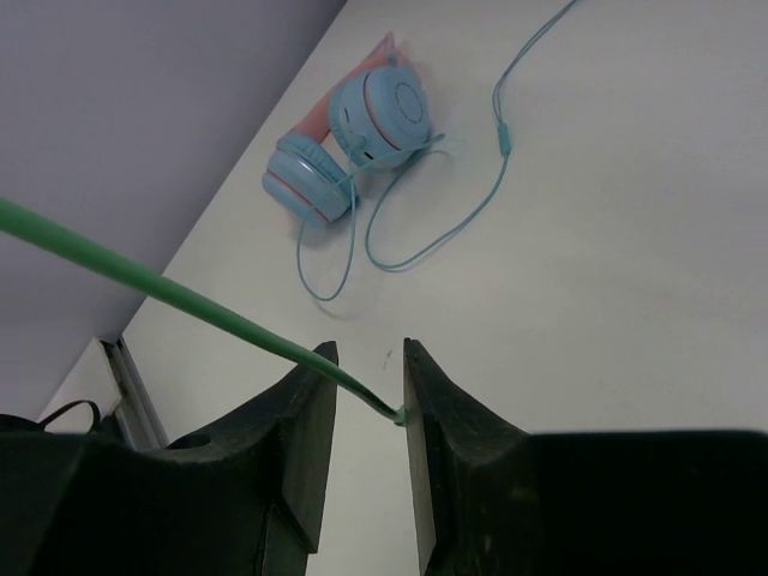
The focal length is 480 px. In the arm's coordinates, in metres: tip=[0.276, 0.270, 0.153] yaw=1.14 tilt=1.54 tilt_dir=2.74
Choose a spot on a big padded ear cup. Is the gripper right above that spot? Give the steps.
Big padded ear cup: at (303, 173)
Spot straight below the gripper: (535, 460)
Error right in the picture ~ -0.112 m
Error up in the picture ~ 0.225 m
Picture right, in the arm's axes = (cos(yaw), sin(yaw)) = (cos(1.14), sin(1.14)) = (0.418, 0.909)
Picture up, in the arm's axes = (-sin(yaw), cos(yaw)) = (-0.909, 0.418)
Move = error right * picture right + error up * picture up = -0.112 * (0.418, 0.909) + 0.225 * (-0.909, 0.418) = (-0.251, -0.008) m
Target = tip + move = (0.276, 0.270) + (-0.251, -0.008) = (0.025, 0.262) m
Distance to move = sqrt((-0.251)**2 + (-0.008)**2) = 0.251 m
Lined up (within 0.02 m)? 0.251 >= 0.02, so no
